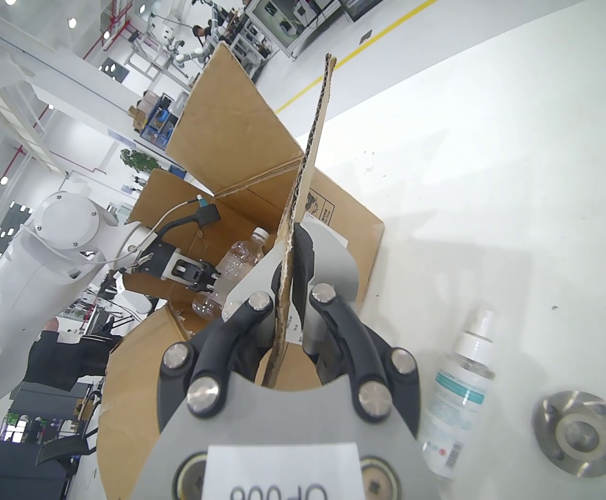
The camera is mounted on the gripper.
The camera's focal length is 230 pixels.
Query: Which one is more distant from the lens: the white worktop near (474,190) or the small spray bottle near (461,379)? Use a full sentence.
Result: Comparing how far the white worktop near (474,190) and the small spray bottle near (461,379) are from the camera, the farther is the white worktop.
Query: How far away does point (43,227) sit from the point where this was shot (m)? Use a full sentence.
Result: The camera is separated from point (43,227) by 0.266 metres.
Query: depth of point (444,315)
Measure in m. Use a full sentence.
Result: Point (444,315) has a depth from the camera of 0.224 metres.
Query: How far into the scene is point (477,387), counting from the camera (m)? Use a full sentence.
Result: From the viewpoint of this photo, point (477,387) is 0.162 metres away.
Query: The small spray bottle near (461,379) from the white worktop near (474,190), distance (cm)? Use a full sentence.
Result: The actual distance between the small spray bottle near (461,379) and the white worktop near (474,190) is close to 19.9 centimetres.
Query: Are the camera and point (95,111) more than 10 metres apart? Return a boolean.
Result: False
